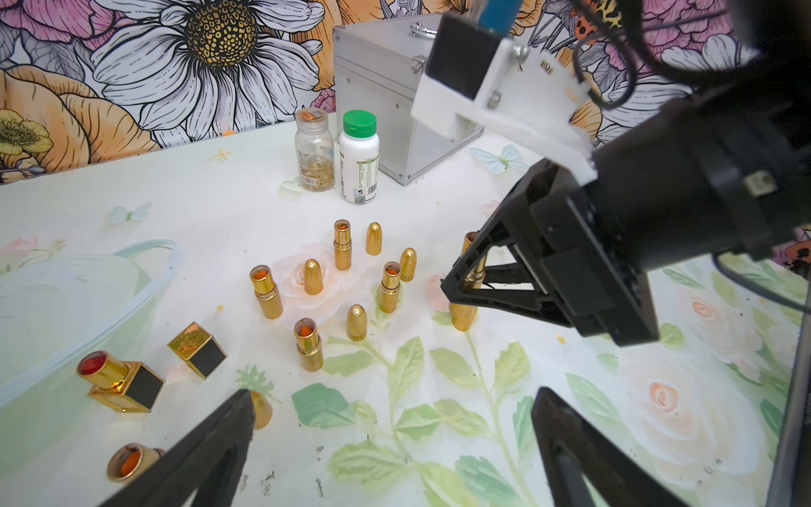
- the square black-and-gold lipstick at pixel (122, 387) len: 6.0 centimeters
